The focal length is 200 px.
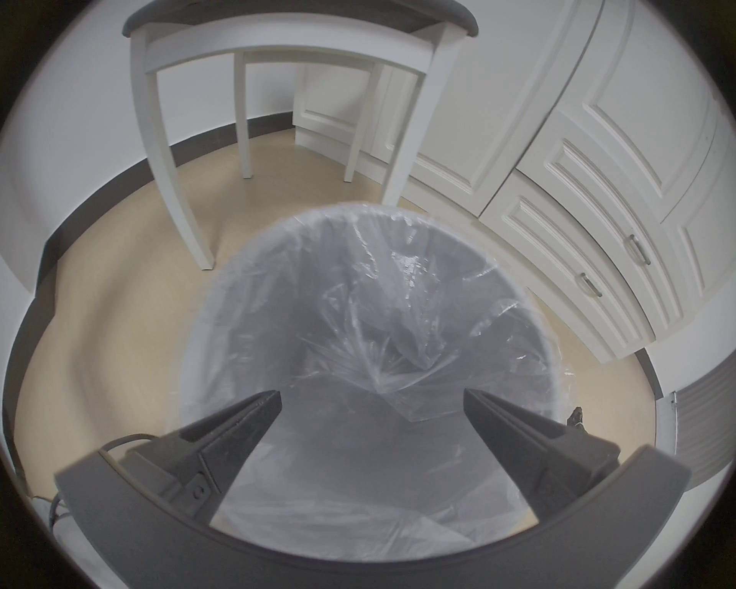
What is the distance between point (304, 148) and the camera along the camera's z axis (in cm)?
69.8

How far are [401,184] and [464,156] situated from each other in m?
0.336

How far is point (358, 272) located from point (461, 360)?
0.399 ft

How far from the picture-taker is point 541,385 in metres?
0.110

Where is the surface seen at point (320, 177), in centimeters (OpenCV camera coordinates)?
(-15.5, -38.4, 58.6)

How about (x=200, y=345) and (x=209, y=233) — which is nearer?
(x=200, y=345)

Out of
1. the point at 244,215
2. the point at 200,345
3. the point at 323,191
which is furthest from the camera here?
the point at 323,191

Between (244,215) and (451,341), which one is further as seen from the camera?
(244,215)

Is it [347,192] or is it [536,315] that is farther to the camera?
[347,192]

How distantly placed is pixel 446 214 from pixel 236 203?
2.030ft

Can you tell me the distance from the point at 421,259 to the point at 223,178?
0.700 meters

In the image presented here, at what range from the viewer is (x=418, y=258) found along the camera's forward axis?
15.8 cm

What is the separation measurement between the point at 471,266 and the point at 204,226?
0.558 m

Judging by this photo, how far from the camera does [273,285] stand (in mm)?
115

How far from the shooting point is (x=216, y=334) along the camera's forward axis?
7.7 cm

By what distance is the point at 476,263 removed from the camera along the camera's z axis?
0.145 metres

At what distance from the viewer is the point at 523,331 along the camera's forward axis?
0.133 metres

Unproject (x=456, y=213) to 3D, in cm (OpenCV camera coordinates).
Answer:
(27.5, -25.1, 55.6)

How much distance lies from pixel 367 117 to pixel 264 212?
380 mm

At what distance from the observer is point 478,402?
0.247 ft

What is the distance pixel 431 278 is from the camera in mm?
162

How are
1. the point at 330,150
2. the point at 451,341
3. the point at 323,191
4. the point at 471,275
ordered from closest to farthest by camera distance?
the point at 471,275 < the point at 451,341 < the point at 323,191 < the point at 330,150

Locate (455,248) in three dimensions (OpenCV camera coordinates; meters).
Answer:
(0.070, -0.037, 0.147)
